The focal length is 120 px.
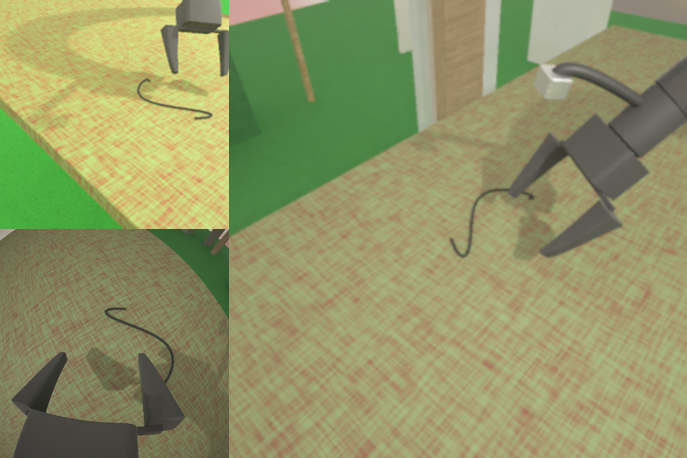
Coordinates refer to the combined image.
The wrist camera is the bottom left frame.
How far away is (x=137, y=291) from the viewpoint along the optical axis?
237 millimetres

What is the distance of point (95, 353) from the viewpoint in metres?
0.212

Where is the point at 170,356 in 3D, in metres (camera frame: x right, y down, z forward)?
(0.105, 0.024, 0.213)

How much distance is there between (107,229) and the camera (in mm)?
285

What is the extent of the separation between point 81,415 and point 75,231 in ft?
1.698

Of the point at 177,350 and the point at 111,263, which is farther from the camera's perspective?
the point at 111,263

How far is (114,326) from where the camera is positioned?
0.221 m

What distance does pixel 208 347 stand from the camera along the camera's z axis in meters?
0.218

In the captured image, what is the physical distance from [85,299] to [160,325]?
0.506 feet

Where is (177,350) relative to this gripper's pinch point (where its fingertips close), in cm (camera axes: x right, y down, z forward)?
(13.9, -0.5, 4.7)

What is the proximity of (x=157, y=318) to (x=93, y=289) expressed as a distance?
142 millimetres

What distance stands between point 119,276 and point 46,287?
0.548 ft

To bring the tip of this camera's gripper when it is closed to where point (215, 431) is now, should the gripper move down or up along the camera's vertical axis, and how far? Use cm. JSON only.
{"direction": "down", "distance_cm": 20.7}

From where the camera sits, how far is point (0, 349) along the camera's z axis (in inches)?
8.20

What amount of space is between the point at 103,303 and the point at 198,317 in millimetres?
211

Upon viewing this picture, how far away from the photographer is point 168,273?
0.250 m

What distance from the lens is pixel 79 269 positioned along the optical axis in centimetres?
24.6

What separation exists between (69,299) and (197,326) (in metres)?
0.278

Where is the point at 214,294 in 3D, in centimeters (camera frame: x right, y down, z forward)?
(142.9, -73.4, 128.5)

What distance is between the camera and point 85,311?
0.226 metres

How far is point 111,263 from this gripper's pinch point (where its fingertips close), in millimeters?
222

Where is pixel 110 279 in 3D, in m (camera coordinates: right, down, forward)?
(-0.010, -0.136, 0.241)
